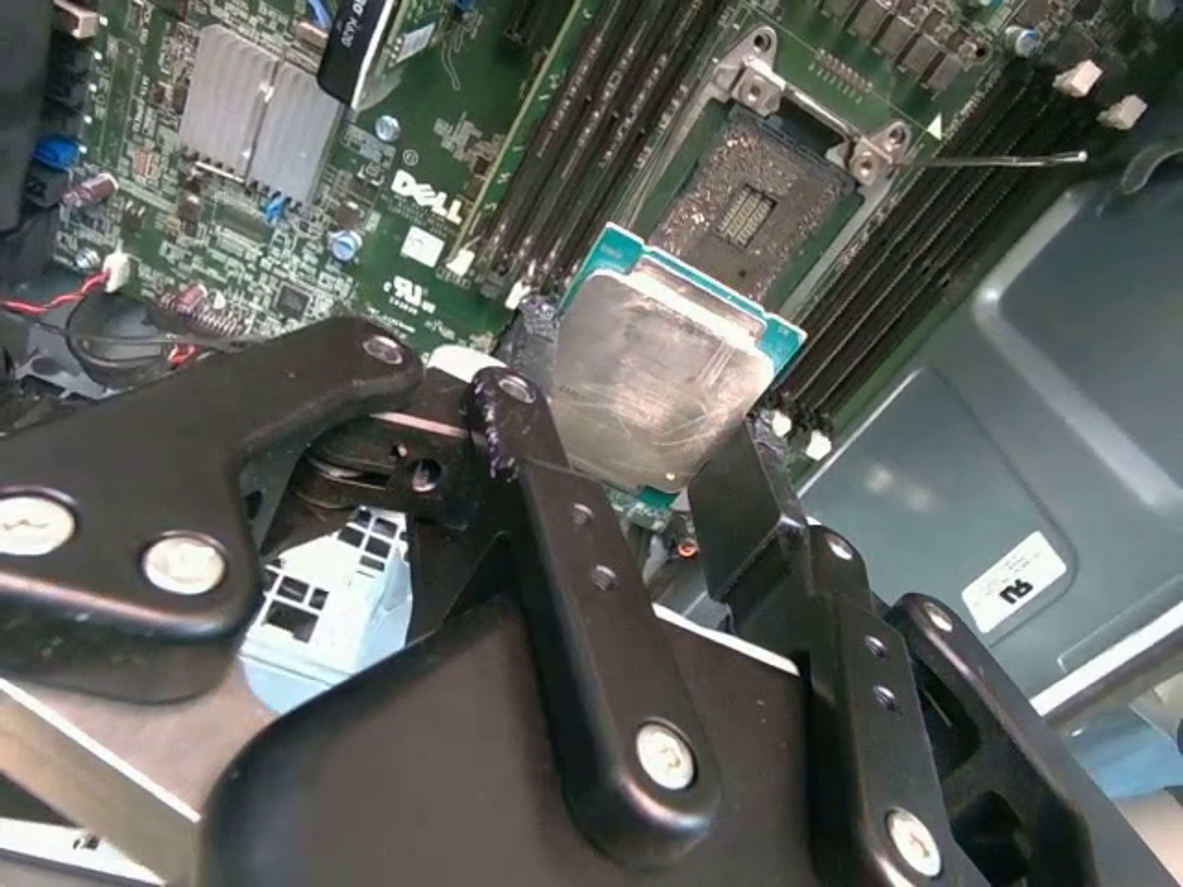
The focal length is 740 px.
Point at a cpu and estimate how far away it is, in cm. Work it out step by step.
Location: (657, 370)
Edge pixels: (556, 322), (735, 422)
Span in pixels = √((735 − 556)² + (422 − 322)²) = 205 px
Physical span ≈ 4.1 cm
Depth = focal length × physical span / span in pixels = 740 × 4.1 / 205 = 14.8 cm
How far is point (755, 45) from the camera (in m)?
0.228
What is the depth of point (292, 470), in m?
0.097
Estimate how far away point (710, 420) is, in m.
0.149
